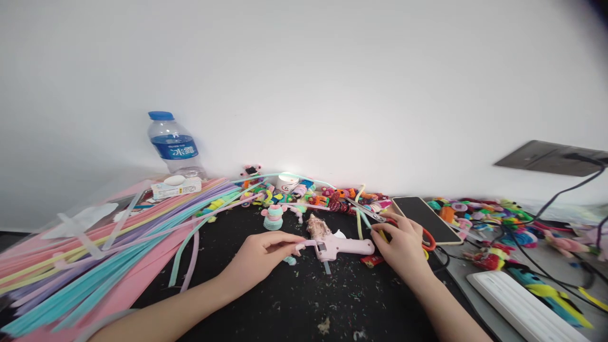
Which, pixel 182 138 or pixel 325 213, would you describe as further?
pixel 325 213

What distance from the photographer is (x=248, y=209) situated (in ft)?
1.13

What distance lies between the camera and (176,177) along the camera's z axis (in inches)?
12.71

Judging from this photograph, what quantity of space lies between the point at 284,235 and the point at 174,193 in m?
0.27

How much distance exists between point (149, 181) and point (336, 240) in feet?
1.49

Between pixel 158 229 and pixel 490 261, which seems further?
pixel 490 261

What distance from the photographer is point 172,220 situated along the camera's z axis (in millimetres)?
276

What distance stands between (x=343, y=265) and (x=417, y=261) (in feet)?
0.39

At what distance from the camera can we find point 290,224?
12.98 inches

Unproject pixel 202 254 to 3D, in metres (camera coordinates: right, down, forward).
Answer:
(-0.171, 0.187, 0.252)

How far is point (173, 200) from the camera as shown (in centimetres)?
30.1

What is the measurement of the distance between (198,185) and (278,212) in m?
0.20

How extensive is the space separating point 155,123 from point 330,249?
16.76 inches

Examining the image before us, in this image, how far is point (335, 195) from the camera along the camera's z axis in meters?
0.36

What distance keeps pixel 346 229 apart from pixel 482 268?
0.895 ft

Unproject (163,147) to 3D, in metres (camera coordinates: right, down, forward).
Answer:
(-0.261, -0.060, 0.280)

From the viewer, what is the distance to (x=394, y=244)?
252 mm

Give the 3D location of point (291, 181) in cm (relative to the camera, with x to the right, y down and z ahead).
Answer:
(-3.0, 3.2, 36.6)

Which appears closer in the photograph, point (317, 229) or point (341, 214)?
point (317, 229)

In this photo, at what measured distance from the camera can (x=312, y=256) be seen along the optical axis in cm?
27.3

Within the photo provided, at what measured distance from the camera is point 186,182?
325 mm
